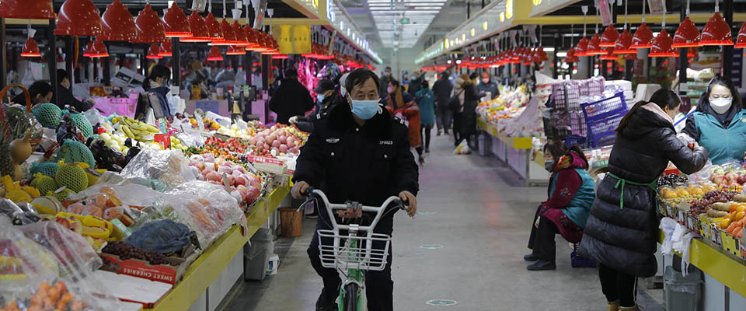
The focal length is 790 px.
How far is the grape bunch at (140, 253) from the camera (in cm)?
351.4
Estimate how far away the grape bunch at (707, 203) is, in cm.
465.6
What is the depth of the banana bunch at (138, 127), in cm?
720.7
